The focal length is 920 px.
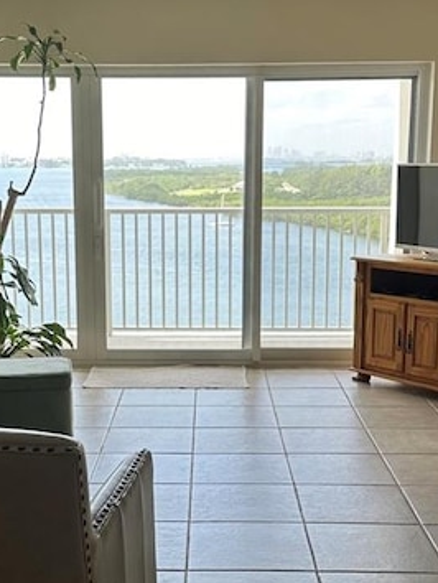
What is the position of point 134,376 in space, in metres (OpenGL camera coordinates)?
(-0.54, -0.54, -5.82)

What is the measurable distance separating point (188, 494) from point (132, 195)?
2.86 m

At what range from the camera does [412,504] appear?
3716 mm

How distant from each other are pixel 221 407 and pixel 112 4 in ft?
8.57

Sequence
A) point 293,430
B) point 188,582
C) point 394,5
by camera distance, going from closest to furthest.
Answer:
point 188,582 < point 293,430 < point 394,5

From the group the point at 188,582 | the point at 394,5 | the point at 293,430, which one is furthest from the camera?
the point at 394,5

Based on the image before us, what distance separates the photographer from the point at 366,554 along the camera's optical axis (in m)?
3.25

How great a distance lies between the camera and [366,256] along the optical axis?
574 cm

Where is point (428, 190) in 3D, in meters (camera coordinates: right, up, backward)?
(1.23, 0.59, -5.49)

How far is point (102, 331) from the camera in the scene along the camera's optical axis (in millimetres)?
6171

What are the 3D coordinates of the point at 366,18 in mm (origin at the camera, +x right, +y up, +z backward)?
(904, 1677, -5778)

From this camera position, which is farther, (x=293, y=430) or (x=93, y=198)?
(x=93, y=198)

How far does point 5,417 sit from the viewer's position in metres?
4.25

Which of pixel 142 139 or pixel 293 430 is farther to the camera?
pixel 142 139

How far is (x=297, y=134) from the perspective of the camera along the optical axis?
608 centimetres

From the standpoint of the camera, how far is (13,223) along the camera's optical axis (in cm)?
623

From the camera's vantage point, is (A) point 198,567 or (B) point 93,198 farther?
(B) point 93,198

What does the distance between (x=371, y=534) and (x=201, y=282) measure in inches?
125

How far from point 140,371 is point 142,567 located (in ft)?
11.8

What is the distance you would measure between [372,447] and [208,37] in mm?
2832

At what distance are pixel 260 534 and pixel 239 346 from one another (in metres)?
2.93

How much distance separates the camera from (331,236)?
6.28 m

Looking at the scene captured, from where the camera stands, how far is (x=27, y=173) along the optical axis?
611cm
